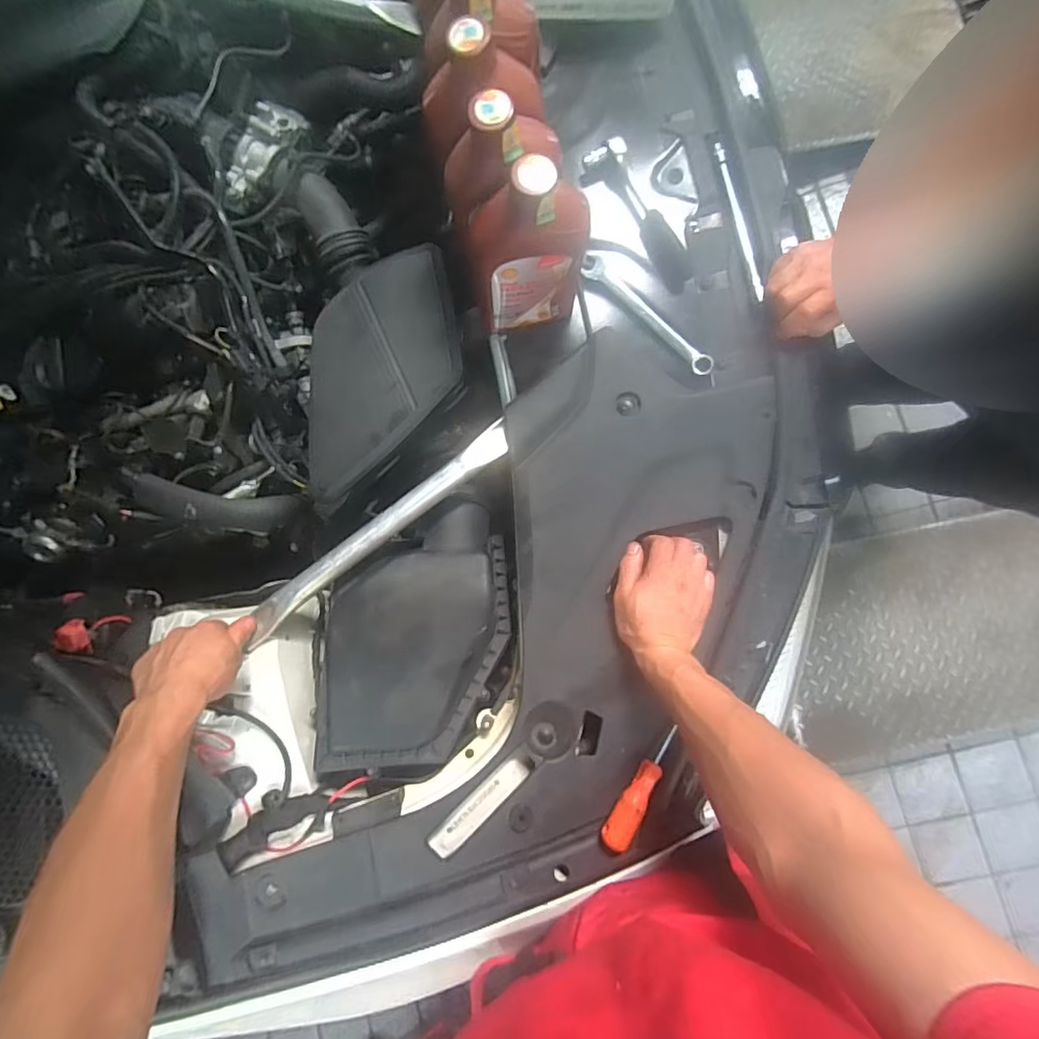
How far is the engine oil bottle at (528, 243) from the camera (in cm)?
56.0
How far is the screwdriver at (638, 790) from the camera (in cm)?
59.1
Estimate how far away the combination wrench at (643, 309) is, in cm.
65.7
